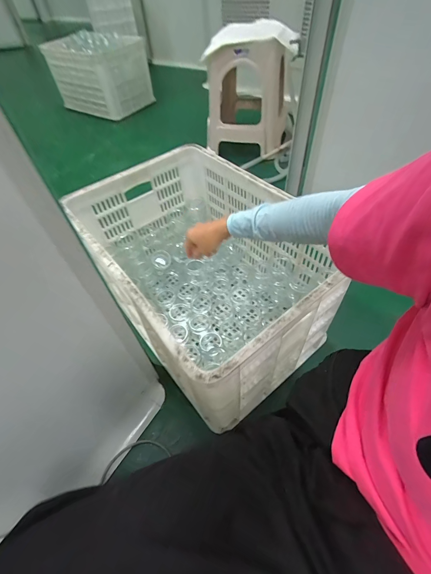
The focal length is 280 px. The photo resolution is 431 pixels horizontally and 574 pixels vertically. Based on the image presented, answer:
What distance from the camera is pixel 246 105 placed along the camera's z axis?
1617 millimetres

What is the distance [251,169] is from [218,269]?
0.707 m

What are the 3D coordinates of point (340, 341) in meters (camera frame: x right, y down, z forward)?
(0.332, 0.145, 0.741)

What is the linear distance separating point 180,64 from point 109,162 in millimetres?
1415

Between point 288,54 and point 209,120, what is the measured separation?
0.438 metres

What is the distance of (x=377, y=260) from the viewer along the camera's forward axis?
21.4 cm

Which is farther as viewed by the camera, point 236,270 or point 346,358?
point 236,270

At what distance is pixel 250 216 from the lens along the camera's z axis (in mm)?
435

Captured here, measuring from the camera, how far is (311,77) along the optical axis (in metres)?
0.898

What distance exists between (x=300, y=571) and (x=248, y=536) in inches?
2.72

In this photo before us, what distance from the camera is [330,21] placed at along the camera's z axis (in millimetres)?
749

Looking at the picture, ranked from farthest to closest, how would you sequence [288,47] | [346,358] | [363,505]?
[288,47], [346,358], [363,505]

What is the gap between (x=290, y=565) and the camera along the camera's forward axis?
0.959ft

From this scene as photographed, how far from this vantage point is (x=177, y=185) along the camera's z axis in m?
0.868

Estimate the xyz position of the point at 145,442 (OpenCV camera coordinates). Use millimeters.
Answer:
(-166, 369, 664)

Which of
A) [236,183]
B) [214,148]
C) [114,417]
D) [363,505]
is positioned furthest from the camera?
[214,148]

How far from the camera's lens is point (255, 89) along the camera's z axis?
6.196ft

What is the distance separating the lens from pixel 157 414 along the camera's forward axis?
0.704 meters

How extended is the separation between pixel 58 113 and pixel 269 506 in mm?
2441

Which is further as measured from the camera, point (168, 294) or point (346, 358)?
point (168, 294)

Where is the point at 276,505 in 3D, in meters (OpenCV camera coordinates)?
(0.068, 0.241, 0.309)

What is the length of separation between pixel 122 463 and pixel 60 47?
7.199 ft

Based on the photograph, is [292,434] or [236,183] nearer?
[292,434]
